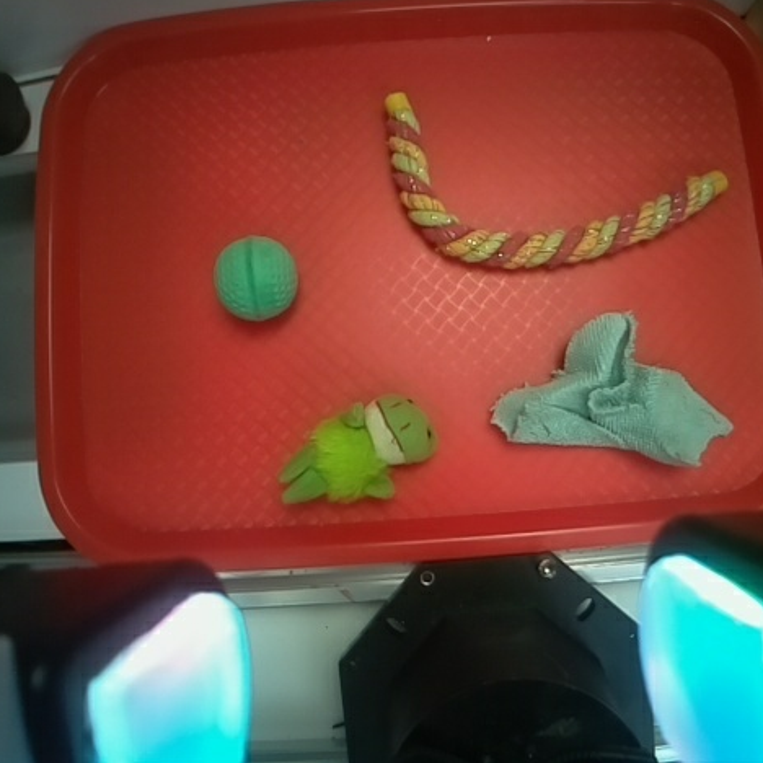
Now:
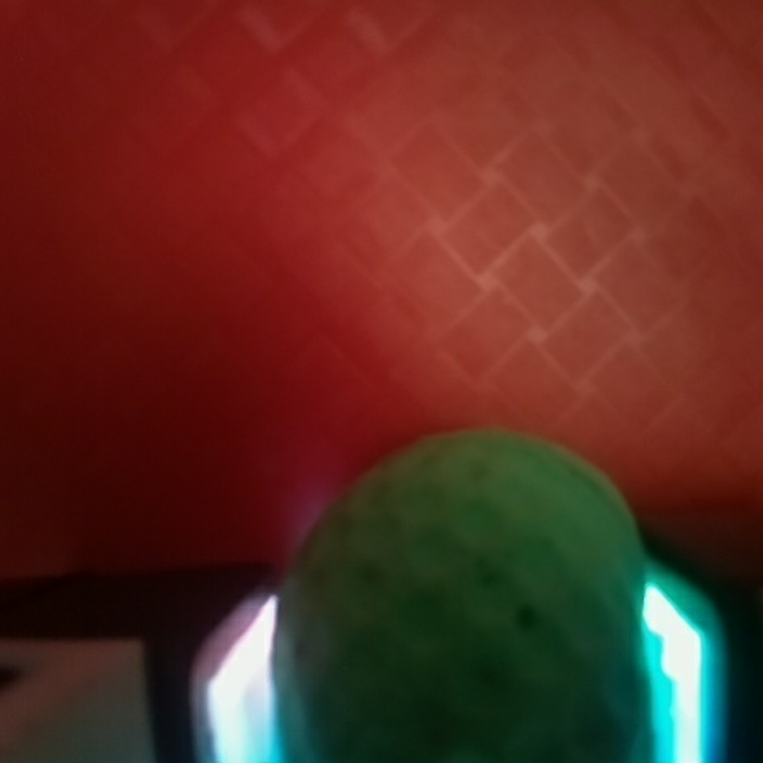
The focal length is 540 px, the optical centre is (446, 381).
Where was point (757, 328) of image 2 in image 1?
[336, 204]
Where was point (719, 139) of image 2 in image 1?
[321, 164]
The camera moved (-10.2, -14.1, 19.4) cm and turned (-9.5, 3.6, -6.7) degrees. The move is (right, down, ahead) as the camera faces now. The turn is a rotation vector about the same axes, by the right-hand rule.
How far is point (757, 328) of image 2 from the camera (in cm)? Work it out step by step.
Same point in image 1: (336, 204)
Lens distortion: too large to triangulate
Depth ≈ 6.8 cm
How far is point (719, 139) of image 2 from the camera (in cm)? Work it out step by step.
Same point in image 1: (321, 164)
Lens distortion: too large to triangulate
Depth ≈ 6.5 cm
